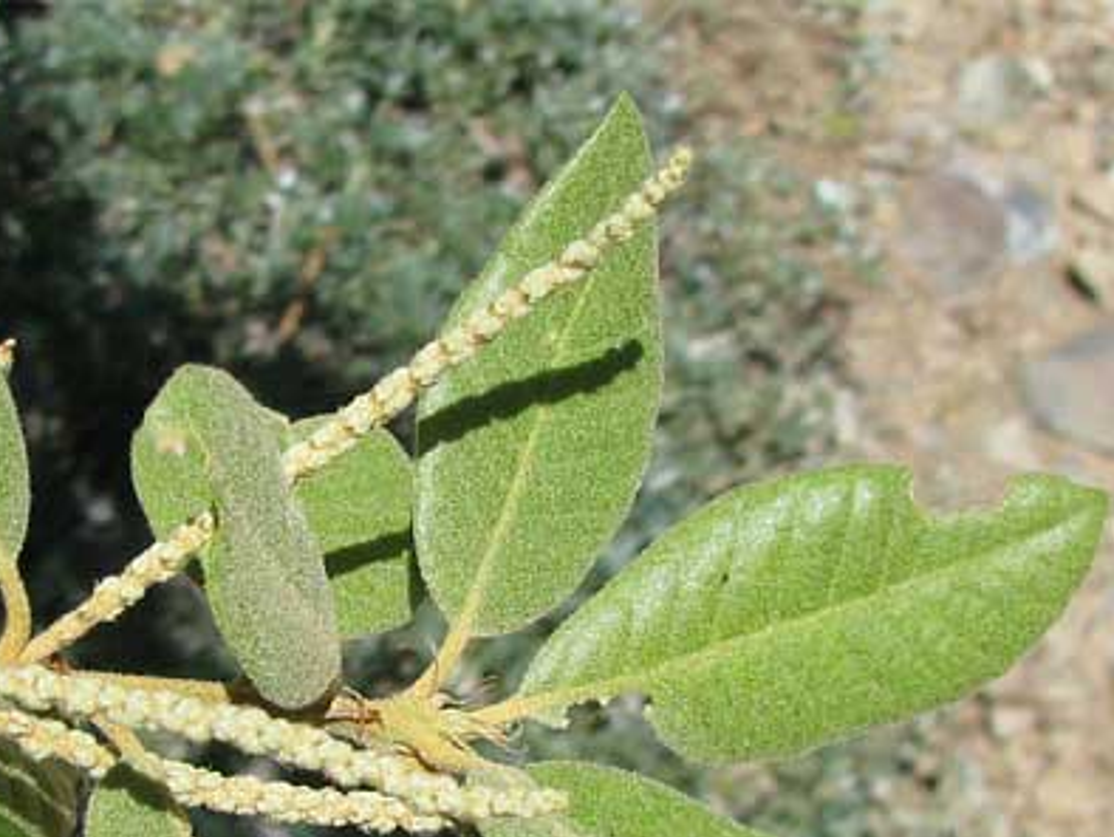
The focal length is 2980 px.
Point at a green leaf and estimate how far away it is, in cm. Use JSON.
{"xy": [821, 609], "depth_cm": 36.1}
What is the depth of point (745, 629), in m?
0.361
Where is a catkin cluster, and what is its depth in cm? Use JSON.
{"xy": [154, 716], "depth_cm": 31.3}
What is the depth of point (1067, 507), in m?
0.361
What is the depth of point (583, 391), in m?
0.362
